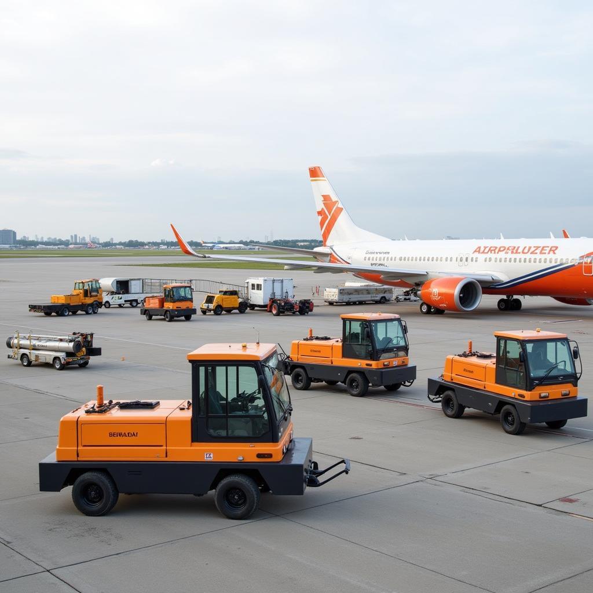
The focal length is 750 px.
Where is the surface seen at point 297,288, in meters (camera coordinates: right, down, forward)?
(0.09, -0.83, 73.81)

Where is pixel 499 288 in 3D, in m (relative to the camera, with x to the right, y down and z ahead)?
(11.93, -0.46, 44.06)

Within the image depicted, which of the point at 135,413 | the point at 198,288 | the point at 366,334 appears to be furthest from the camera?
the point at 198,288

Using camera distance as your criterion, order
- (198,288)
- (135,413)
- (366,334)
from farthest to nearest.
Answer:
(198,288) > (366,334) > (135,413)

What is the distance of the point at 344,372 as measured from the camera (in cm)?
2128

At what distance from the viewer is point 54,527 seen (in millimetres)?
10977

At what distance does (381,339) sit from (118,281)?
33.9 metres

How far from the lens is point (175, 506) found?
11844mm

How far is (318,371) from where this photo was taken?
21.8 meters

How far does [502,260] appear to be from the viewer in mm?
43719

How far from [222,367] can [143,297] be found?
139 ft

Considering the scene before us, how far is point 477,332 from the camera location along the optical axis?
35.5 meters

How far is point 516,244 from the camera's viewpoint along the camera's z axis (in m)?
43.8

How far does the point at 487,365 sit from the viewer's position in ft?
57.6

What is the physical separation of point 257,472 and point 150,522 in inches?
68.3

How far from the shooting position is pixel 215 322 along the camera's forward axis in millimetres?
40438

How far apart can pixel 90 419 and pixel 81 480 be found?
93 centimetres

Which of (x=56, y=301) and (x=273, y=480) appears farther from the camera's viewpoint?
(x=56, y=301)

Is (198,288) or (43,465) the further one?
(198,288)

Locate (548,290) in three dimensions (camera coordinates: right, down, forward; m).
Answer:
(14.04, -0.34, 41.84)

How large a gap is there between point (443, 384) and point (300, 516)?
27.3 feet

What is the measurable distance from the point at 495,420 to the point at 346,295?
3373 centimetres

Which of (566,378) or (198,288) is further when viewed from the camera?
(198,288)
